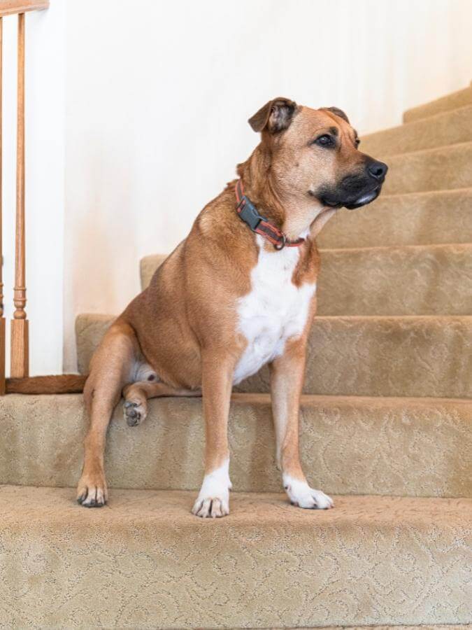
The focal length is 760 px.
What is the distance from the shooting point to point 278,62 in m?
3.36

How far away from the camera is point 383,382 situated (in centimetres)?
199

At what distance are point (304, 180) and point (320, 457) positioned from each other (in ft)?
2.07

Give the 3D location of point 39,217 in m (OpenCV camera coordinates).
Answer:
(-0.60, -0.30, 2.32)

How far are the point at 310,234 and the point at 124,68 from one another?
120 cm

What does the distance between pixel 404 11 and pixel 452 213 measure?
2.21 meters

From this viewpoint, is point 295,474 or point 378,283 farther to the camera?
point 378,283

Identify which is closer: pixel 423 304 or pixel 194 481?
pixel 194 481

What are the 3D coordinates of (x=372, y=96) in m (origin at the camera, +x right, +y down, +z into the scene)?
(0.74, -1.18, 4.08)

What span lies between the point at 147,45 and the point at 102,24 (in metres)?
0.26

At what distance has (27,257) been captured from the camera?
2.34 meters

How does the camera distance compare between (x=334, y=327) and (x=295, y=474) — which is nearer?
(x=295, y=474)

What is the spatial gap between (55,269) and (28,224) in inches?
6.6

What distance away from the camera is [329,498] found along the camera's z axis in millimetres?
1607

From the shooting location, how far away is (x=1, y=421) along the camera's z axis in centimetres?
185

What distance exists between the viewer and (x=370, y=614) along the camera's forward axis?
140 centimetres

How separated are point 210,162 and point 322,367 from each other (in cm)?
132

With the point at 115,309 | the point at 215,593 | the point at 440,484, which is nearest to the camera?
the point at 215,593

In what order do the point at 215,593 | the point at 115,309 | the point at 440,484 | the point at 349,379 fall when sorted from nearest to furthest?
the point at 215,593 < the point at 440,484 < the point at 349,379 < the point at 115,309

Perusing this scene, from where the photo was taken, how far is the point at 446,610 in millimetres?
1410

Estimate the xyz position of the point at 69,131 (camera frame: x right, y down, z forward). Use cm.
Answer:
(-51, -56, 232)

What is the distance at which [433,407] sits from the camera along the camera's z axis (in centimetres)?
175

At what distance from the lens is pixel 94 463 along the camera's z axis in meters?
1.70
